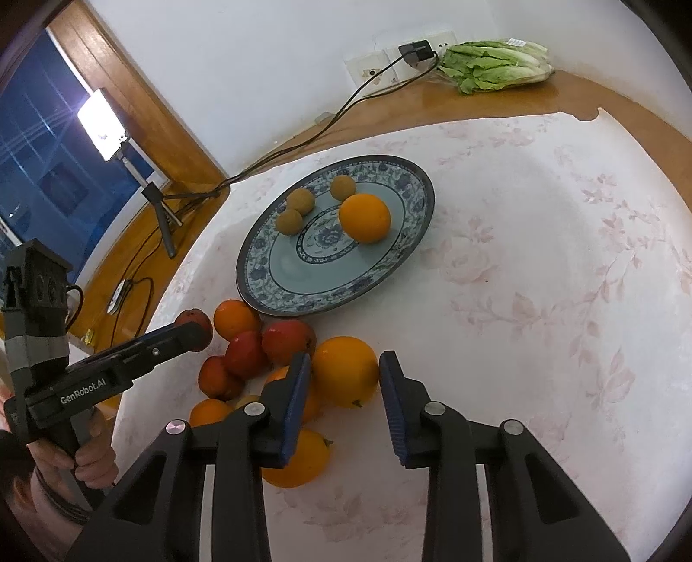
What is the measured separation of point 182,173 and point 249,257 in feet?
1.282

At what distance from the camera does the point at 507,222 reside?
0.487 ft

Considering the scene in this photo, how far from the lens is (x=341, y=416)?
0.132 m

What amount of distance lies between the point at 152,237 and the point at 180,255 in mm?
223

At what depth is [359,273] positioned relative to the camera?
174 millimetres

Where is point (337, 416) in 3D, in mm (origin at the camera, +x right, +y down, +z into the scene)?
(-4, 68, 132)

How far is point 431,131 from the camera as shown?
25.0 cm

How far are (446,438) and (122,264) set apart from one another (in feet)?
2.599

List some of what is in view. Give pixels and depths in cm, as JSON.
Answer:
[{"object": "counter", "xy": [498, 104], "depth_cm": 25.0}, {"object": "plate", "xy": [260, 277], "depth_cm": 21.5}, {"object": "big orange", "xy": [345, 371], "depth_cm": 11.4}, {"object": "cloth", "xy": [541, 303], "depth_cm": 11.3}]

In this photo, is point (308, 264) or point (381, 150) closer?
point (308, 264)

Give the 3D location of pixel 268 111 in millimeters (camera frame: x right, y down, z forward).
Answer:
(-153, -354, 426)

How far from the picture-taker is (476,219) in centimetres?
16.1

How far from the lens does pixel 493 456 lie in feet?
0.198

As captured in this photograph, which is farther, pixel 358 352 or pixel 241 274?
pixel 241 274

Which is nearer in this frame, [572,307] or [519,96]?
[572,307]

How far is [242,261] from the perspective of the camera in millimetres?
227

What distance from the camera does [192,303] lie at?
26.5 centimetres

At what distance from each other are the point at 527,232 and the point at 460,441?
138mm
